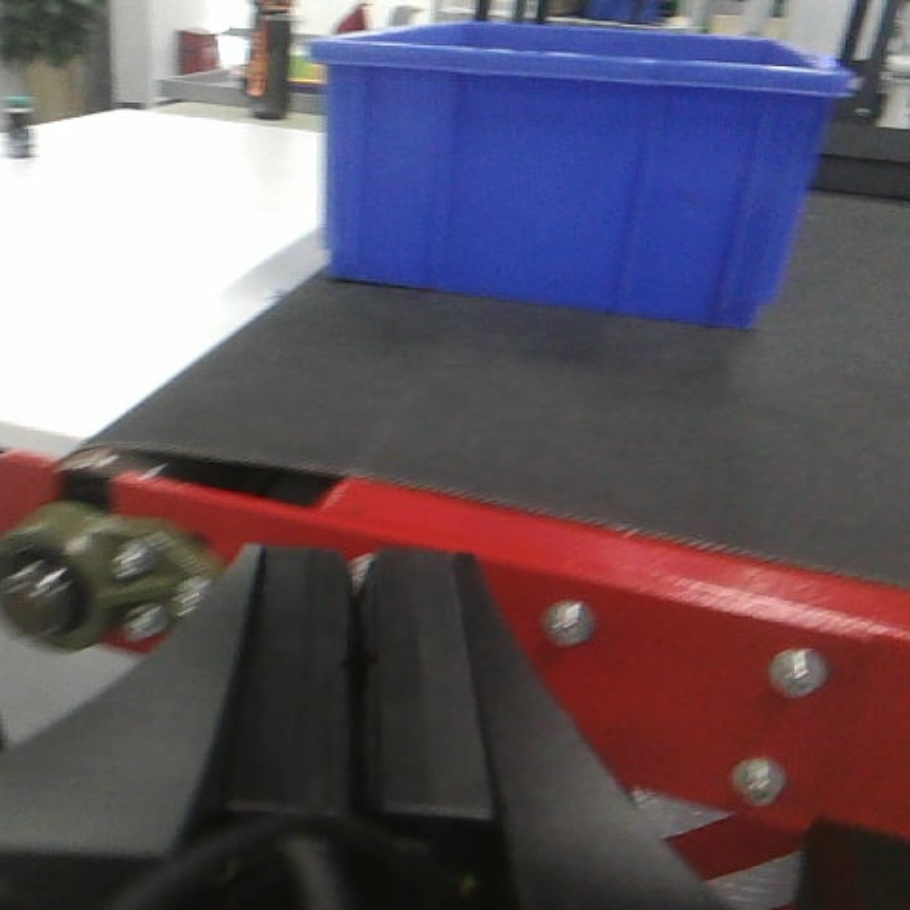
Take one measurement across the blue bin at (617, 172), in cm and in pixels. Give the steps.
Actual size ≈ 31.4 cm
Endpoints: (328, 150), (806, 187)
Size in pixels = √((806 − 328)² + (187 − 150)²) = 479 px
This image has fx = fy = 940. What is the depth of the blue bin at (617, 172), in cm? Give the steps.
Distance from the camera = focal length × actual size ÷ size in pixels = 940 × 31.4 ÷ 479 = 61.6 cm
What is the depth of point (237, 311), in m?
0.69
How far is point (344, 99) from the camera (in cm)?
65.4
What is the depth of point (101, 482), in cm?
41.8
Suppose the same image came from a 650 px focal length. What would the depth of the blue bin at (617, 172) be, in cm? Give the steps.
Distance from the camera = focal length × actual size ÷ size in pixels = 650 × 31.4 ÷ 479 = 42.6 cm
